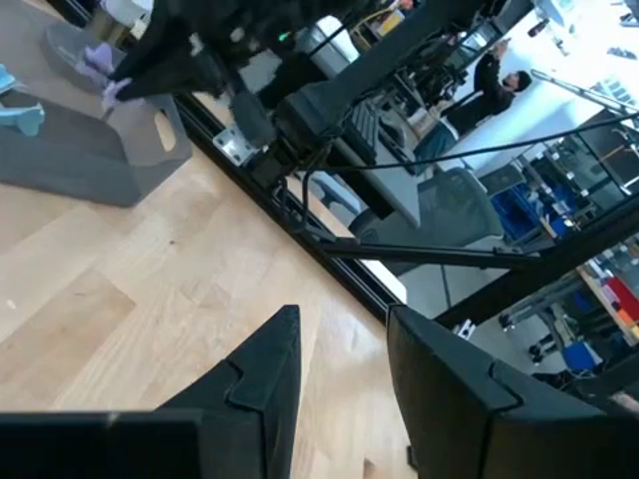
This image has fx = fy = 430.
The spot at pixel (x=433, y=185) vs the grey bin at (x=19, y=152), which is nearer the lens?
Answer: The grey bin at (x=19, y=152).
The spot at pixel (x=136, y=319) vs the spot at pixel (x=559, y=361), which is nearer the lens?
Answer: The spot at pixel (x=136, y=319).
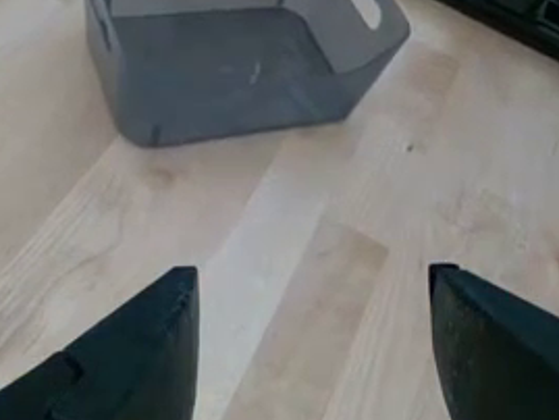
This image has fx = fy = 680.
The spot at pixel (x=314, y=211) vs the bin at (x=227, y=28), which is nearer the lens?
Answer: The spot at pixel (x=314, y=211).
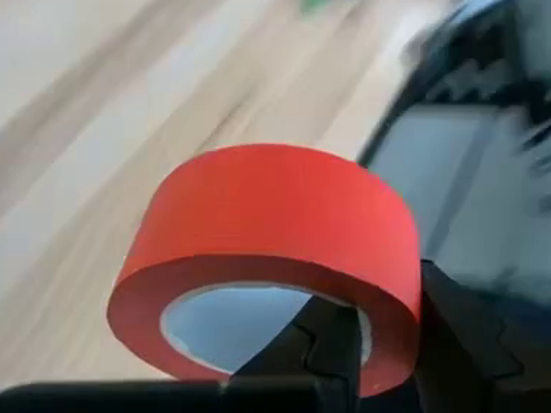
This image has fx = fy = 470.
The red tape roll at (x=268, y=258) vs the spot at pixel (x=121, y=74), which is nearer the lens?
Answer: The red tape roll at (x=268, y=258).
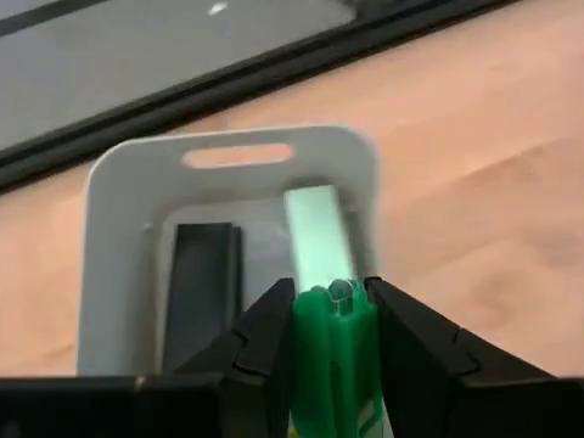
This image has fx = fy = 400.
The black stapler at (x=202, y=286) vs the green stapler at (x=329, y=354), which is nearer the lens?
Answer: The green stapler.
